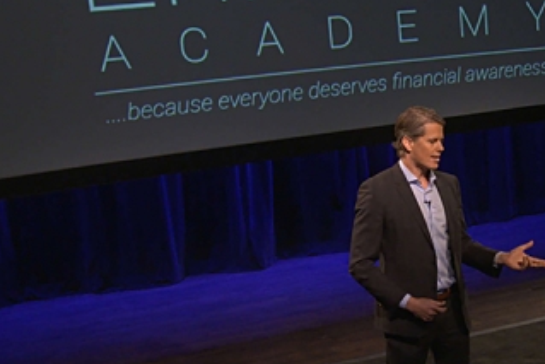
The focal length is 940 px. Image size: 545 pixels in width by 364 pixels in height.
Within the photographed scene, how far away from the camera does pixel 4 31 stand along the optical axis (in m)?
4.40

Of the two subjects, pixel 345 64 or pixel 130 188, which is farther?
pixel 130 188

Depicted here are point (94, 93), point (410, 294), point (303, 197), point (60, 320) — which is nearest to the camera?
point (410, 294)

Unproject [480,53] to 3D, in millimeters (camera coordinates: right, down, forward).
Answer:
(1192, -732, 5436)

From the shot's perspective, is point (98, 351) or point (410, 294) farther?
point (98, 351)

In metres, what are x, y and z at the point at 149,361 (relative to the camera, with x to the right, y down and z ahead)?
(-0.62, 0.90, 4.66)

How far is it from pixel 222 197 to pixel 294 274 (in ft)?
2.41

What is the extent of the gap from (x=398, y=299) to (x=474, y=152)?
4.74 m

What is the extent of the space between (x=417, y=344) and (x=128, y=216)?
366 cm

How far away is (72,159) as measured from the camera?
459 cm

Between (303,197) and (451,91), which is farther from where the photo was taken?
(303,197)

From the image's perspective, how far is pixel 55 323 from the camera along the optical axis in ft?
17.8

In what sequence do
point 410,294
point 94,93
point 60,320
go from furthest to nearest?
point 60,320 > point 94,93 > point 410,294

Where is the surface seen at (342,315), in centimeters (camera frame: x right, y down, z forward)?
(39, 74, 515)

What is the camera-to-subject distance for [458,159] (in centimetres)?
713

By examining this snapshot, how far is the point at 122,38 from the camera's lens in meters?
4.62

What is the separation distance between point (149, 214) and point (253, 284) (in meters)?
0.84

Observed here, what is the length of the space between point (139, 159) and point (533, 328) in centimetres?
213

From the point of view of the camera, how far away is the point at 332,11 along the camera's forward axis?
5051 mm

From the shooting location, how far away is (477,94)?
215 inches

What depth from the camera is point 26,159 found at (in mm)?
4501

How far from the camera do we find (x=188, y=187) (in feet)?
21.0

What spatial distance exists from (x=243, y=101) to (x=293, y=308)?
4.18 feet
